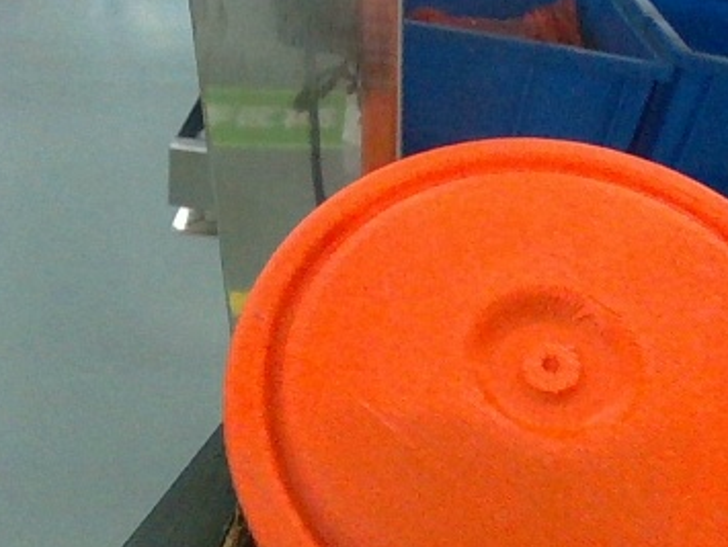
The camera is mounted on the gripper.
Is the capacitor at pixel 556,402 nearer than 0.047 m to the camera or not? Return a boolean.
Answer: False
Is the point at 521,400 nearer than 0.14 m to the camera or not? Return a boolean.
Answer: True
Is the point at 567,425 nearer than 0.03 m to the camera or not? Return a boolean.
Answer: False
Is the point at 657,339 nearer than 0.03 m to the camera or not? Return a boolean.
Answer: False
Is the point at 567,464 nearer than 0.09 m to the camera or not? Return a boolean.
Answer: True
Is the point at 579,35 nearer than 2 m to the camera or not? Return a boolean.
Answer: True
